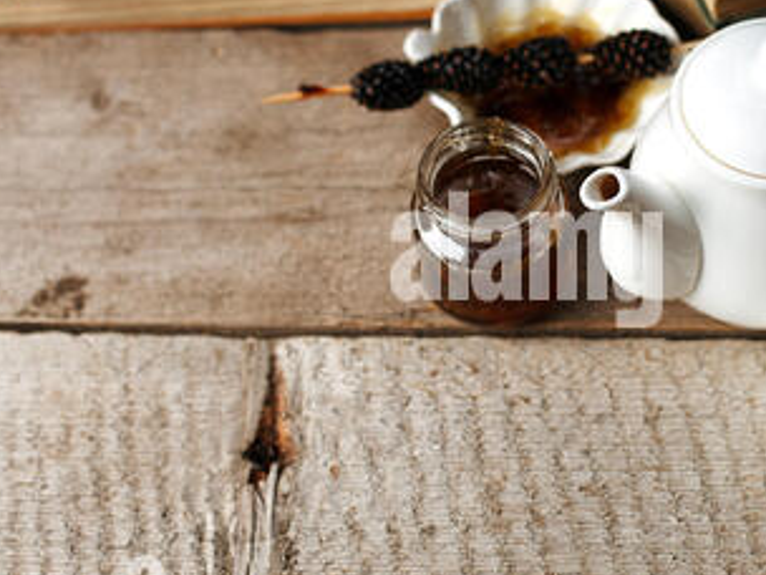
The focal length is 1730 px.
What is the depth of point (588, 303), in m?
0.792
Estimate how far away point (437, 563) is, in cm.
73.3
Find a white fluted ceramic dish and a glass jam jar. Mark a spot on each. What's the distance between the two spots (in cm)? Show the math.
White fluted ceramic dish: pixel (527, 1), depth ≈ 85.6 cm
Glass jam jar: pixel (490, 223), depth ≈ 75.1 cm
Gap across the image ≈ 11.5 cm
Depth gap = 85.6 - 75.1 = 10.5 cm
Total distance = √(gap across the image² + depth gap²) = √(11.5² + 10.5²) = 15.6 cm
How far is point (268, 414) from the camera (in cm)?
76.8
